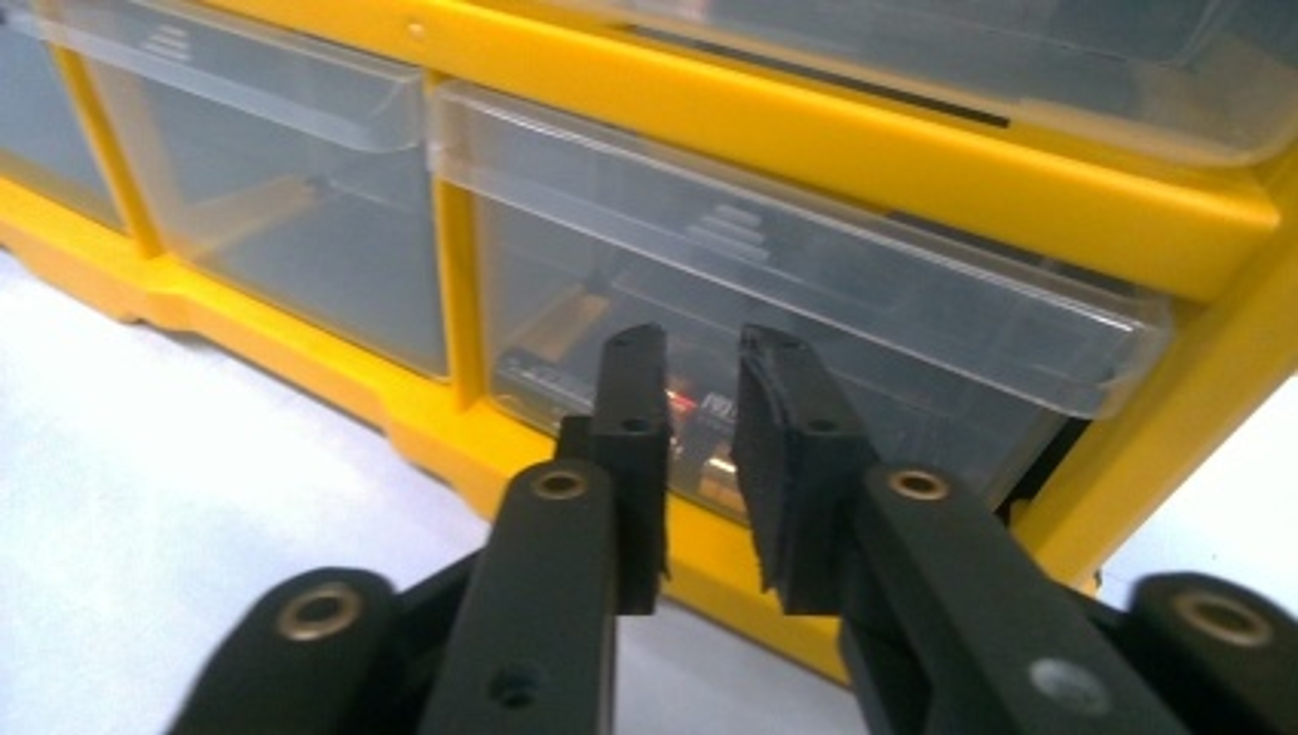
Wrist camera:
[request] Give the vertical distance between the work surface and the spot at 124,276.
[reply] 1.0 in
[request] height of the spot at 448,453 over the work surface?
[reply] 0.9 in
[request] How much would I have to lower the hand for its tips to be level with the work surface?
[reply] 2.8 in
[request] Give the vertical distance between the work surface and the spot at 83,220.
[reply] 1.1 in
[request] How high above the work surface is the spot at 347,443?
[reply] 0.0 in
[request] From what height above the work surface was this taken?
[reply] 5.8 in
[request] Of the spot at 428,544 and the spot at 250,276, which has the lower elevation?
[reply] the spot at 428,544
